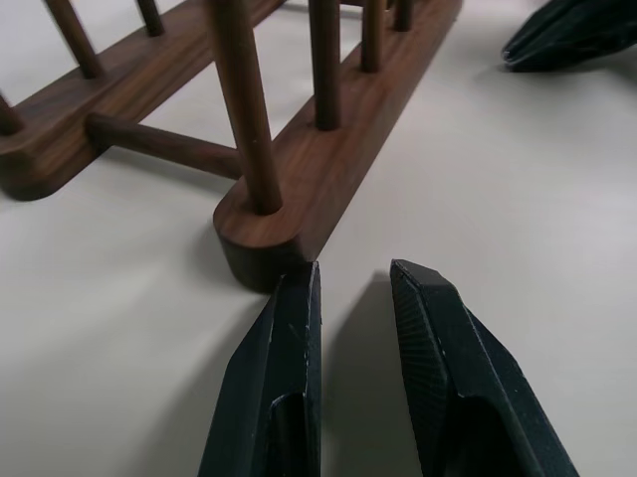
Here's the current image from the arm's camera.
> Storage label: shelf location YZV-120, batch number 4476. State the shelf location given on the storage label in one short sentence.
The shelf location is YZV-120.
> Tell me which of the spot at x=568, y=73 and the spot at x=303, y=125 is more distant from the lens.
the spot at x=568, y=73
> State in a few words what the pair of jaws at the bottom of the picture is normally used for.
Gripping and picking up objects
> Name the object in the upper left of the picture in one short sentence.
It is a wooden rack with upright pegs.
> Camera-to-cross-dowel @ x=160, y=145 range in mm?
125 millimetres
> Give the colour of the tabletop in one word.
White
